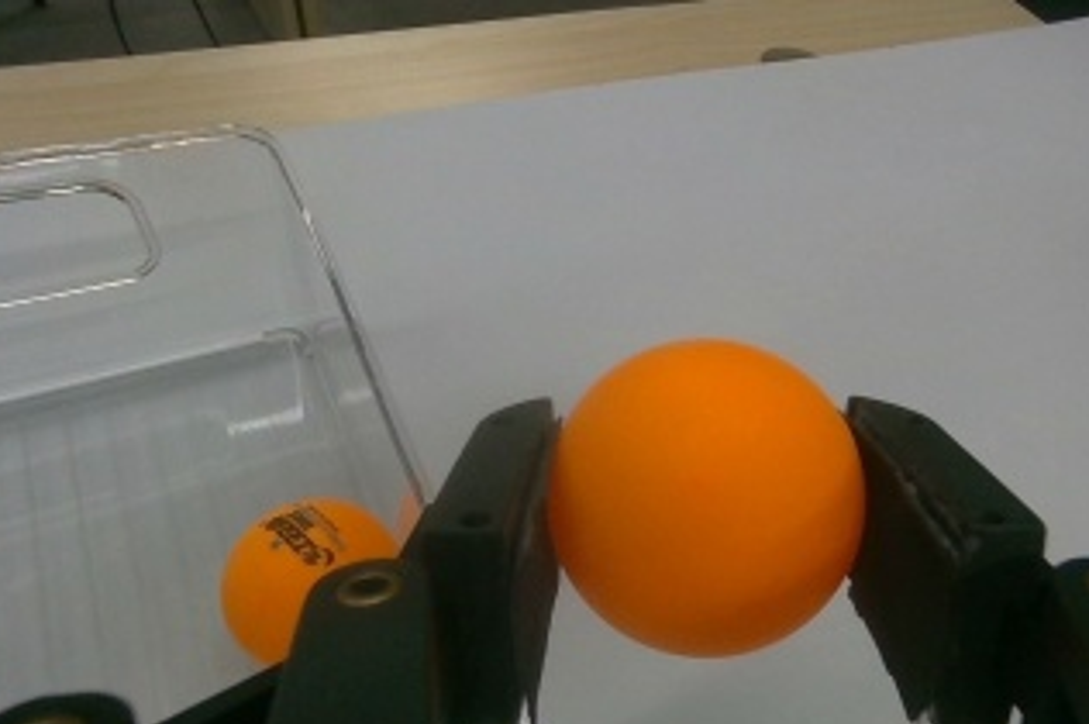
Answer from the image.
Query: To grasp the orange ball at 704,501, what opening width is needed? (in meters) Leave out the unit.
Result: 0.035
